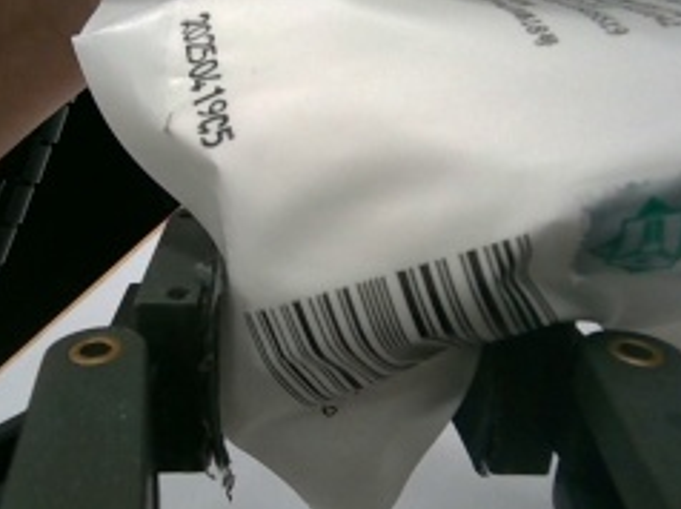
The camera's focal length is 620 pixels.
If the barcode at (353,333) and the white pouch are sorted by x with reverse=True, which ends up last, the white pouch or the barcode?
the barcode
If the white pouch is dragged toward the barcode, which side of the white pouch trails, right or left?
right
